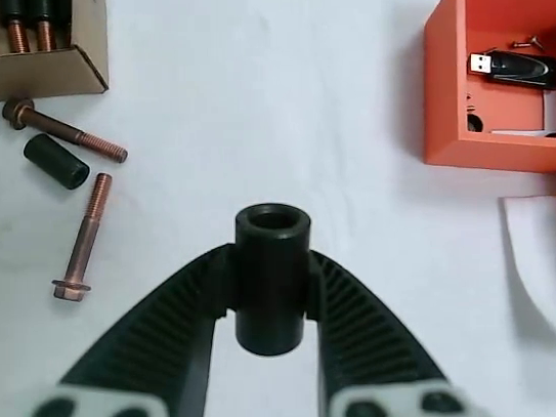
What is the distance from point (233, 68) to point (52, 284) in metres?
0.17

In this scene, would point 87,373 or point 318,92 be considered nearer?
point 87,373

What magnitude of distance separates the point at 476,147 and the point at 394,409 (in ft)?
0.70

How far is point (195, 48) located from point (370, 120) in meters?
0.12

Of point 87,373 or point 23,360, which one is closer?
point 87,373

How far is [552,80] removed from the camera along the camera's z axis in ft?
0.98

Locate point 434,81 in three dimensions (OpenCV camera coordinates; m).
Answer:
(0.098, -0.080, 0.287)

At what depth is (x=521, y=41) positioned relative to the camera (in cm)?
30.9

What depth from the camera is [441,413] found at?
7.6 centimetres

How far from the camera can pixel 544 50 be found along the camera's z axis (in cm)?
30.8

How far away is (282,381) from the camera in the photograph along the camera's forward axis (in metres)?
0.27

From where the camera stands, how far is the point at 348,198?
0.29m

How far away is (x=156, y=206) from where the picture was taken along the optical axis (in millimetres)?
283

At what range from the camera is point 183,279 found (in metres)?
0.12

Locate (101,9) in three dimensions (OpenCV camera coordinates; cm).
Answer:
(-11.2, -12.7, 29.4)

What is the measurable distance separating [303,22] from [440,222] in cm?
16.1
